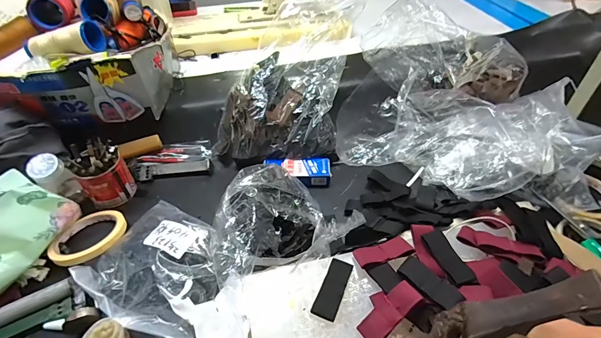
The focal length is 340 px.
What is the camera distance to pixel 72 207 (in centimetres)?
46.2

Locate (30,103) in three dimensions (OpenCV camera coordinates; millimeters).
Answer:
(-383, -93, 476)

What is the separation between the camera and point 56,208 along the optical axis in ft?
1.455

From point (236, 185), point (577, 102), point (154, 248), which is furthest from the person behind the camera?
point (577, 102)

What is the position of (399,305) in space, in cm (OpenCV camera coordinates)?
(9.5, 13.1, 32.2)

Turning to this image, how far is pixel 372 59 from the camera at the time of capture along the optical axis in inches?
24.21

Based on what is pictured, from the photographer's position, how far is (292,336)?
0.325m

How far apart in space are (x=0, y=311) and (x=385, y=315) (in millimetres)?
418

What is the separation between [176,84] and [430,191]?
1.570 feet

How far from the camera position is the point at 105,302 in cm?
37.1

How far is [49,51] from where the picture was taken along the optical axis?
0.469 m

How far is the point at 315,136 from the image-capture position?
0.532 meters

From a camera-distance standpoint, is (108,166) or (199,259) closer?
(199,259)

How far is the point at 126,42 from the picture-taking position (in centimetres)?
55.6

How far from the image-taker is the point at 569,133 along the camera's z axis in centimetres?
51.2

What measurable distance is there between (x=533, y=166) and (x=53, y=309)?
644mm

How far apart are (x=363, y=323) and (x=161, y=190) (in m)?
0.367

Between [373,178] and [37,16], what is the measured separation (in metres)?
0.563

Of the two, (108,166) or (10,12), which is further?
(10,12)

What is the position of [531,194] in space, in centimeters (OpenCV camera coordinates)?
(33.2, 3.7, 48.2)

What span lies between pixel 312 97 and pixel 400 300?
0.328 m

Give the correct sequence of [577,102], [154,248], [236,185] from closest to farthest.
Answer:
[154,248] < [236,185] < [577,102]
